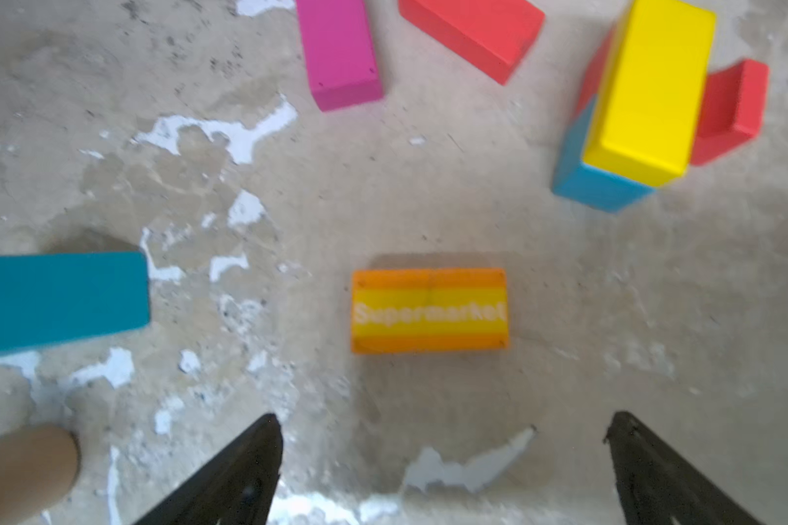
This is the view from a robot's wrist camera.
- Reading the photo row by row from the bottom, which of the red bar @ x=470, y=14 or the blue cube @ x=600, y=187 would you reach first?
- The blue cube
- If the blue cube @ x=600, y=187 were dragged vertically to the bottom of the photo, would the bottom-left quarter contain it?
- No
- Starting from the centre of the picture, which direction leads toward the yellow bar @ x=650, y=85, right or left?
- Right
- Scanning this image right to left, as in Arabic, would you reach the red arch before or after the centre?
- Before
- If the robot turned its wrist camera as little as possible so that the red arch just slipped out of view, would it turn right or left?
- Left
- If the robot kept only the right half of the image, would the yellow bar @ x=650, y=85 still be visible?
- Yes
